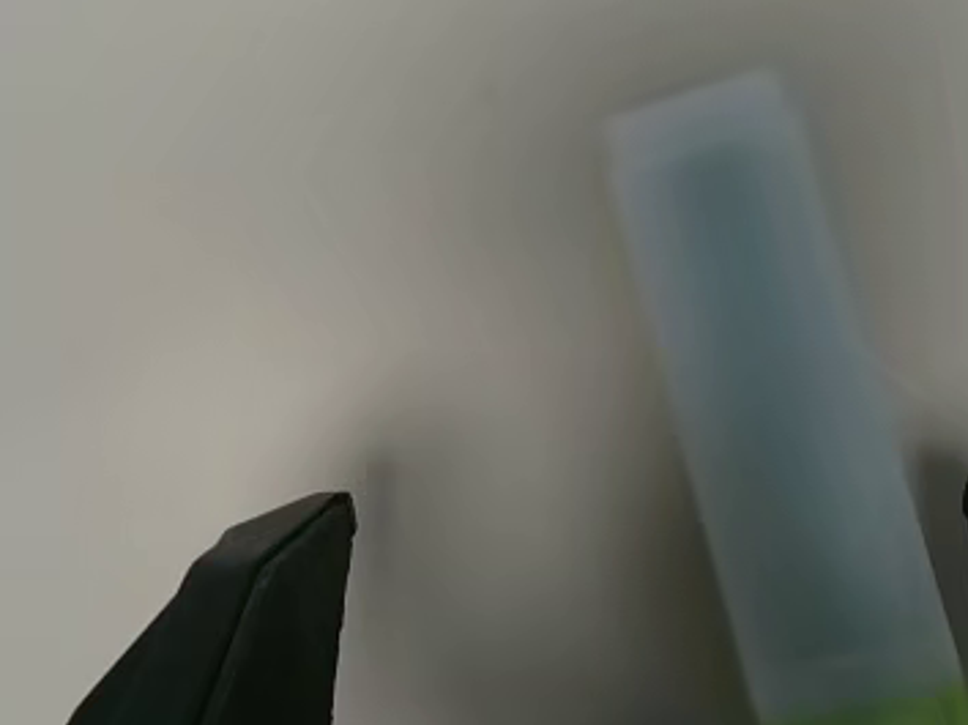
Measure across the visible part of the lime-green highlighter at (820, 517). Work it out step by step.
Actual span ≈ 2.6 cm
Edges: (708, 549), (911, 493)
Apparent span = sqrt((911 - 708)^2 + (549 - 493)^2) = 211 px
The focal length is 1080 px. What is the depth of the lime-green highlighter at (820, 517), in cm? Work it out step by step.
Depth = focal length * actual span / apparent span = 1080 * 2.6 / 211 = 13.3 cm
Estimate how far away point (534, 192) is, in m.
0.139
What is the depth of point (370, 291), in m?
0.143
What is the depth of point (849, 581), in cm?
13.0
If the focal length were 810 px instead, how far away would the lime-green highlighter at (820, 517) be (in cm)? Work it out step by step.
Depth = focal length * actual span / apparent span = 810 * 2.6 / 211 = 10.0 cm
